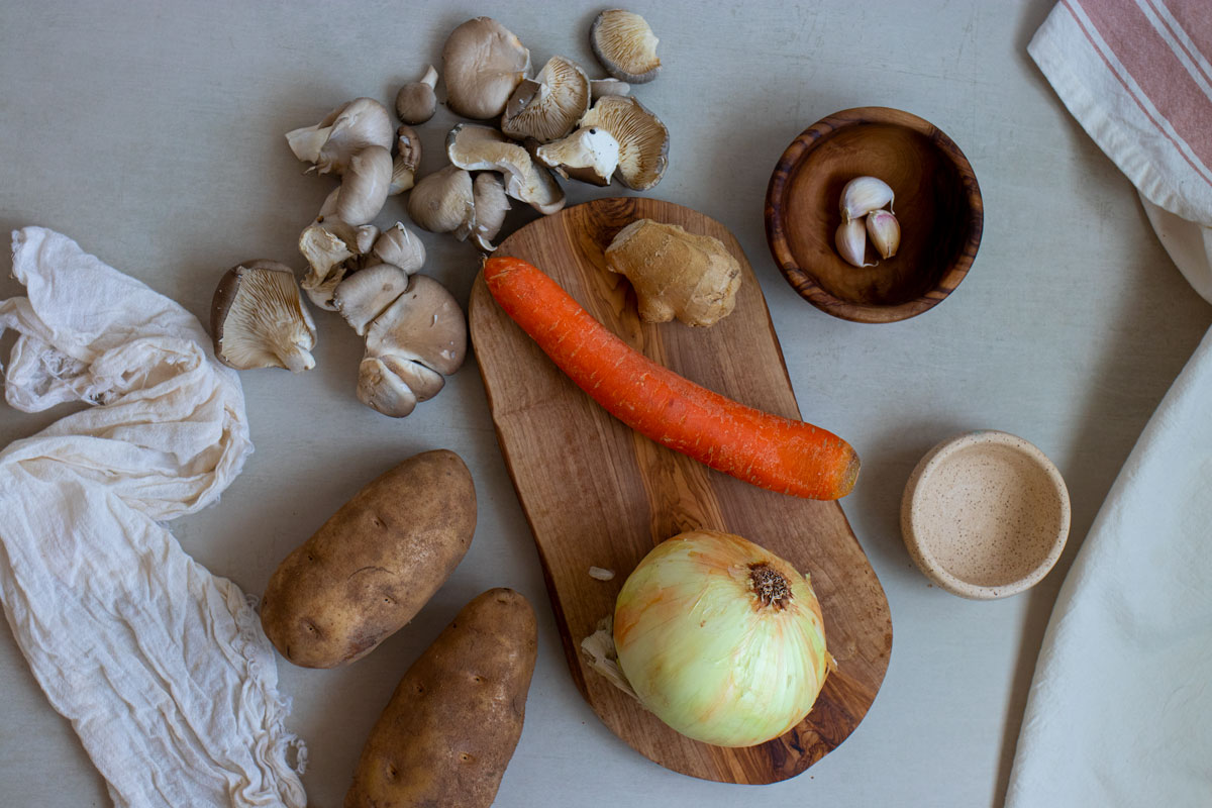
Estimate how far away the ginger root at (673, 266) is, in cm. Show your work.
Opposite edges: (606, 267), (741, 267)
Real size ≈ 6.3 cm
Size in pixels = 741 - 606 = 135 px
Focal length ≈ 1610 px
Distance = focal length × real size / size in pixels = 1610 × 6.3 / 135 = 75.1 cm
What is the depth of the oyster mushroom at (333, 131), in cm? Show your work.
Opposite edges: (295, 157), (390, 116)
Real size ≈ 4.9 cm
Size in pixels = √((390 - 295)² + (157 - 116)²) = 103 px
Distance = focal length × real size / size in pixels = 1610 × 4.9 / 103 = 76.6 cm
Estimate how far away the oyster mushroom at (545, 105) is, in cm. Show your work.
Opposite edges: (574, 62), (518, 139)
Real size ≈ 4.6 cm
Size in pixels = √((574 - 518)² + (139 - 62)²) = 95 px
Distance = focal length × real size / size in pixels = 1610 × 4.6 / 95 = 78.0 cm
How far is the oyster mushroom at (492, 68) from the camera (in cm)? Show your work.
Opposite edges: (487, 17), (487, 120)
Real size ≈ 5.0 cm
Size in pixels = 120 - 17 = 103 px
Distance = focal length × real size / size in pixels = 1610 × 5.0 / 103 = 78.2 cm
